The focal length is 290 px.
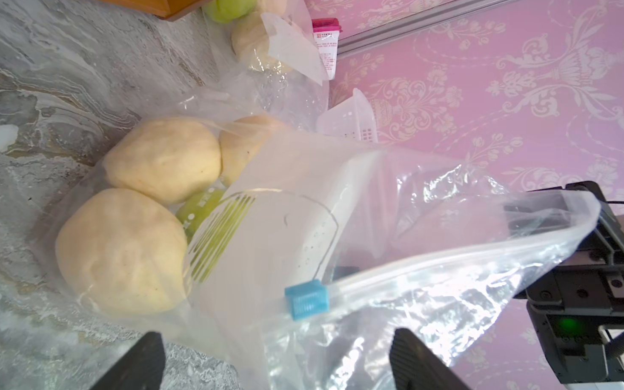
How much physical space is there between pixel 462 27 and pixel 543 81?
0.220 m

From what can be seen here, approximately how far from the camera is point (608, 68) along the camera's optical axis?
67.7cm

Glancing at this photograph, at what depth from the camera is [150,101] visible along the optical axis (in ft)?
0.850

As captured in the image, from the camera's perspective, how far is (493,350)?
786 mm

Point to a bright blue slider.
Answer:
(306, 301)

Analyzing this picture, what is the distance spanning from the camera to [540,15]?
0.708 m

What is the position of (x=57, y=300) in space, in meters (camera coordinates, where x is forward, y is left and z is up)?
(0.178, 0.173, -0.067)

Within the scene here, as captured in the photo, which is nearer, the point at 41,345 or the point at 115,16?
the point at 41,345

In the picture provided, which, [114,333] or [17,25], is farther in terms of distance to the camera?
[114,333]

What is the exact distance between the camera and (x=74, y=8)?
0.199 metres

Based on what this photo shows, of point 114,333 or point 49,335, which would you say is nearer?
point 49,335

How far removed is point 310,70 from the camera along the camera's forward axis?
1.248 ft

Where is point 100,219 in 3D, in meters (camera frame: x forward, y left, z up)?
(0.166, 0.133, -0.014)

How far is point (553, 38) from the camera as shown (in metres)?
0.704

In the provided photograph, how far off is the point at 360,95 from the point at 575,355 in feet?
1.814

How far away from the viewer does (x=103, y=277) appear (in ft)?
0.523

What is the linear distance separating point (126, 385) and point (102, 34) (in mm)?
265

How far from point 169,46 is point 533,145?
80.1cm
